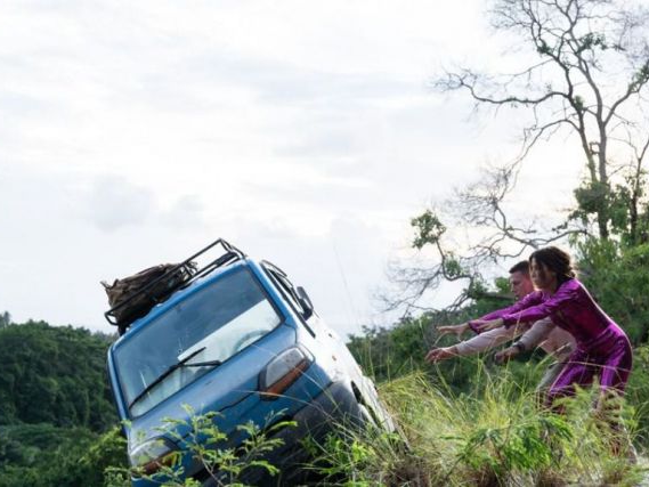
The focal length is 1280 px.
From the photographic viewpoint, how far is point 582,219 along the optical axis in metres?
30.2

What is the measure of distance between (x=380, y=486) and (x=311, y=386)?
139 cm

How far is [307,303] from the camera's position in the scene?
943cm

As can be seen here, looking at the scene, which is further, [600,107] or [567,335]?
[600,107]

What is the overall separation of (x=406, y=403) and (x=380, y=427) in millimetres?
497

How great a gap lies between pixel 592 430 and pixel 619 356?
3.97 ft

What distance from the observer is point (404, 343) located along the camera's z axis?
2078 centimetres

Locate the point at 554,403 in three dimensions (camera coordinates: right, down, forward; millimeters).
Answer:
(1099, 762, 6104)

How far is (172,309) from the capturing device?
9066mm

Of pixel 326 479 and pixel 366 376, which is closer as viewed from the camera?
pixel 326 479

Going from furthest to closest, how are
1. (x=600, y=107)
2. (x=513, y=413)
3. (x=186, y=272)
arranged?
1. (x=600, y=107)
2. (x=186, y=272)
3. (x=513, y=413)

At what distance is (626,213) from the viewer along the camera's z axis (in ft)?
91.8

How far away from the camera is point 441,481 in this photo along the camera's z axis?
6.36m

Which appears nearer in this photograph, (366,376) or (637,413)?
(637,413)

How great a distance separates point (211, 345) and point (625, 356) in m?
2.78

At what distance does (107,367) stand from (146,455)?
7.61 feet

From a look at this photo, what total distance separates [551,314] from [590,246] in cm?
1906

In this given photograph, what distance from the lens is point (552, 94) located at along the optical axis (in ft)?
113

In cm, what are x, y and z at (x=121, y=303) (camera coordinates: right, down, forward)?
(-154, 46, 976)

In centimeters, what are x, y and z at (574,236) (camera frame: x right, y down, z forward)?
(550, -15, 2815)

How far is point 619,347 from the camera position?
724cm

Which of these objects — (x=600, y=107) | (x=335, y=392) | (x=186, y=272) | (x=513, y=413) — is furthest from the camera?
(x=600, y=107)

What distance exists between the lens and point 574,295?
284 inches
